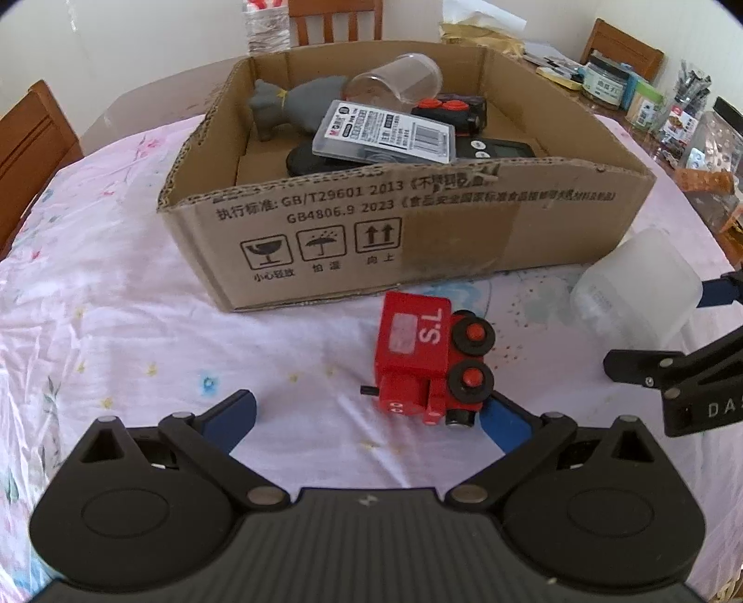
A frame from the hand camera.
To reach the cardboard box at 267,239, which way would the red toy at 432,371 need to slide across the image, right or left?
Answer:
left
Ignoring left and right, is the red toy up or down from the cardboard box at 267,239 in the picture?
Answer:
down
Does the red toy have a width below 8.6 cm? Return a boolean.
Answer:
true
